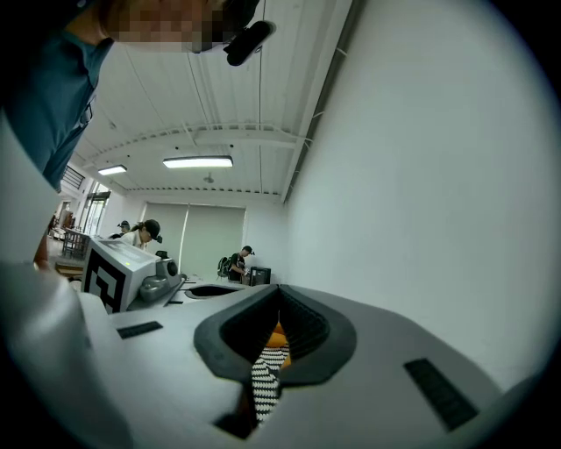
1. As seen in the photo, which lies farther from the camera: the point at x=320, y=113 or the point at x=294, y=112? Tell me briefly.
It would be the point at x=294, y=112.
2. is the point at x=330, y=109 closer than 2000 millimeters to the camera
Yes.
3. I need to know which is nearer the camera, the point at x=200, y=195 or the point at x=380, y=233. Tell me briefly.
That would be the point at x=380, y=233.
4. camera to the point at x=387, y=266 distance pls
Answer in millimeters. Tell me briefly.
About 391 millimeters.
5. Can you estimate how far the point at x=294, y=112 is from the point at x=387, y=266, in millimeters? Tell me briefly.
Looks like 1553 millimeters.
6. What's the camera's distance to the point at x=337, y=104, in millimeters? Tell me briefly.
Looks like 727 millimeters.
